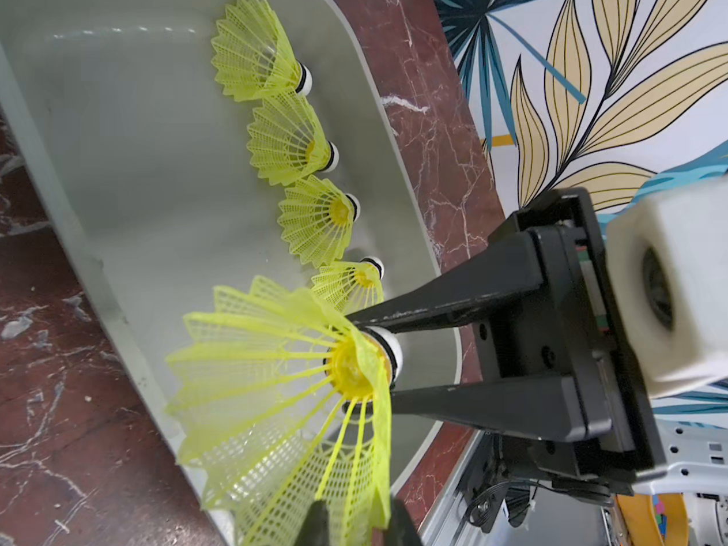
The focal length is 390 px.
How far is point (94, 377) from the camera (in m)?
0.21
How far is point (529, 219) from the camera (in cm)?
16.5
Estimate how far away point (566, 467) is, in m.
0.16
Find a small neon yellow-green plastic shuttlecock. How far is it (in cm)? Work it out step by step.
Location: (260, 70)
Opposite edges: (215, 77), (286, 36)
Apparent size = √((286 - 215)² + (77 - 36)²) = 82 px
Physical size ≈ 6.2 cm
Distance from the camera = focal length × physical size / apparent size = 390 × 6.2 / 82 = 29.5 cm
